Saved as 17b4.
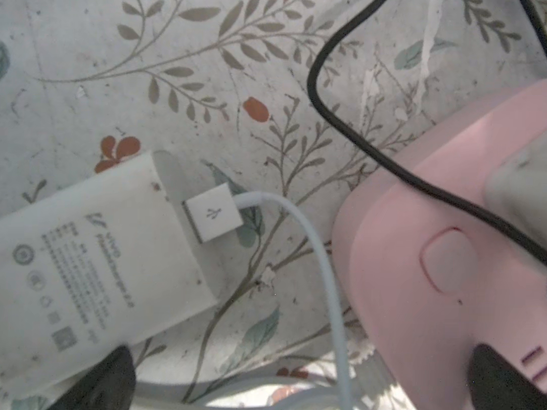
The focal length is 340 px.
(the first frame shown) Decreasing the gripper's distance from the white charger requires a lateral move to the left.
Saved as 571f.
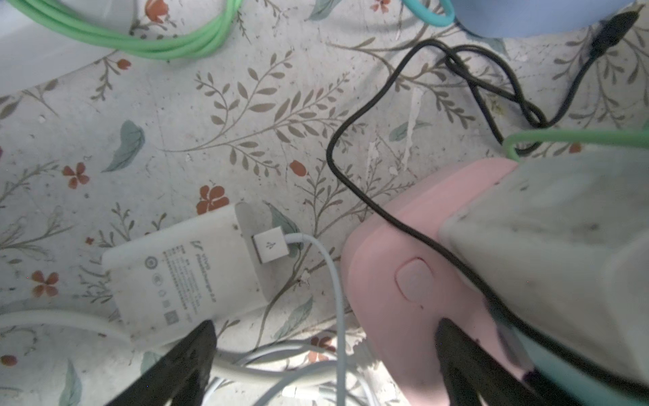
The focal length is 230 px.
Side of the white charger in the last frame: left.
